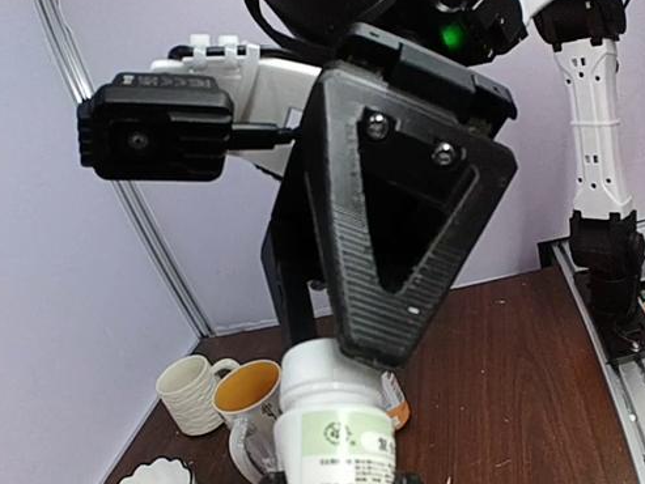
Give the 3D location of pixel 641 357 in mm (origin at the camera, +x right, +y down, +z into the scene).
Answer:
(361, 126, 395)

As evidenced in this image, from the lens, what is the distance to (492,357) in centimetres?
51.6

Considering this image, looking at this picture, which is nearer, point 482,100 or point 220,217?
point 482,100

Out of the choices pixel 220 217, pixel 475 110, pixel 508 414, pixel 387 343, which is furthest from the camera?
pixel 220 217

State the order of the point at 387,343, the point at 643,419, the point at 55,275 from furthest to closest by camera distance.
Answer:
the point at 55,275, the point at 643,419, the point at 387,343

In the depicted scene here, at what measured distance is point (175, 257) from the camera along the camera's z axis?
0.893 metres

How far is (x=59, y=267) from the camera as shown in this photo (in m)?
0.651

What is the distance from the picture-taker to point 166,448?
594 mm

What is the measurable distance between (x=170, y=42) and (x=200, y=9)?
0.083 m

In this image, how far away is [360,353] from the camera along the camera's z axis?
0.295 ft

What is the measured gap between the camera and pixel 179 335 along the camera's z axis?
87.7 cm

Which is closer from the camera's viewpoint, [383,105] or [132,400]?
[383,105]

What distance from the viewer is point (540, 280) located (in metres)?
0.615

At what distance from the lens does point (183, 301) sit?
35.72 inches

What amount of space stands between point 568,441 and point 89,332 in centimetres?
71.8

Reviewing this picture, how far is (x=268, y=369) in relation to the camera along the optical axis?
48.8 centimetres

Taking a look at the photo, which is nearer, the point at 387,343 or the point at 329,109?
the point at 387,343

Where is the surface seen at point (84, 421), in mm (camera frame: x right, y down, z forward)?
(-388, 285, 600)

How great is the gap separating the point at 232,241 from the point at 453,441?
1.853 ft

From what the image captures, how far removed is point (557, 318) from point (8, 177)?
33.74 inches

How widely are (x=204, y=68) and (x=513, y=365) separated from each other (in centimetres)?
48.6

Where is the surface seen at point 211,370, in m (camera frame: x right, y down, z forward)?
(-0.163, 0.186, 0.608)

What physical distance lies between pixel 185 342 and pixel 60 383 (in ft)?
1.063
